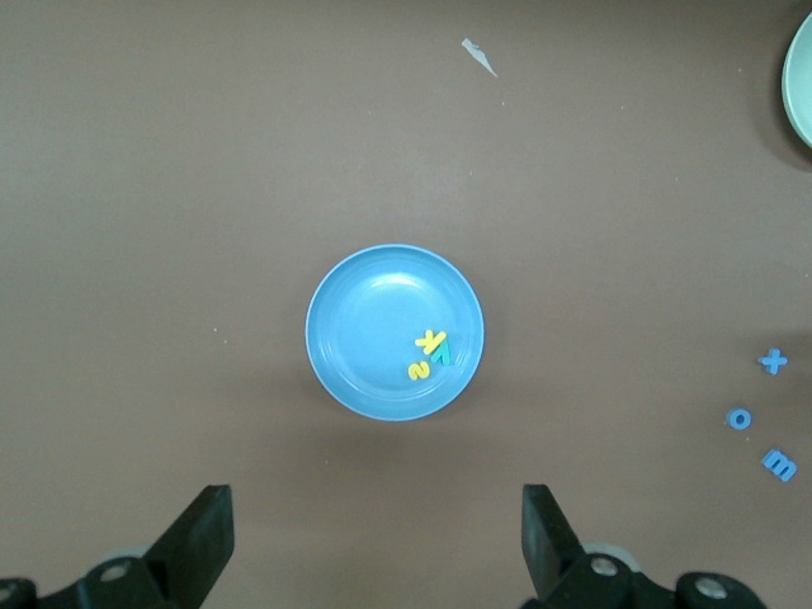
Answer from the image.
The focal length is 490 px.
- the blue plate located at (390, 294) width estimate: 0.20m
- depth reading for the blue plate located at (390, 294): 0.56m
